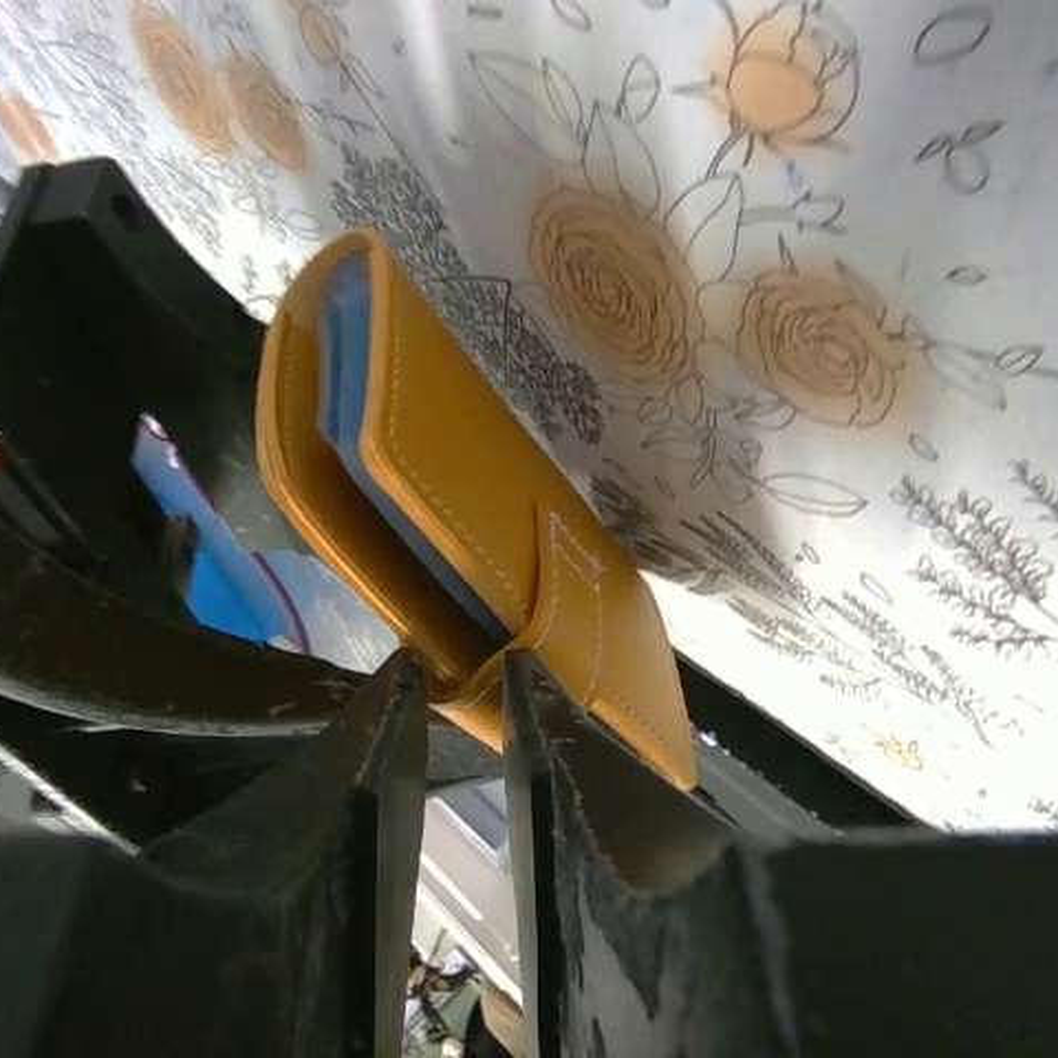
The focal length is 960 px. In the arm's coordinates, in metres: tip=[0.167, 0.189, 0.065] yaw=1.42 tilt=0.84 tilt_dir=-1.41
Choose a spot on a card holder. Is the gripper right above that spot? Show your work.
Card holder: at (430, 505)
Where the gripper would land: (489, 634)
Error right in the image: about -0.013 m
Error up in the image: about 0.022 m
Image right, in the arm's axes = (cos(yaw), sin(yaw)) = (cos(1.42), sin(1.42)) = (0.150, 0.989)
Image up, in the arm's axes = (-sin(yaw), cos(yaw)) = (-0.989, 0.150)
Move = error right * image right + error up * image up = -0.013 * (0.150, 0.989) + 0.022 * (-0.989, 0.150) = (-0.024, -0.010) m
New position = tip + move = (0.167, 0.189) + (-0.024, -0.010) = (0.143, 0.179) m
Length of the move = sqrt((-0.024)^2 + (-0.010)^2) = 0.026 m
Lined up (within 0.02 m)? 0.026 >= 0.02, so no
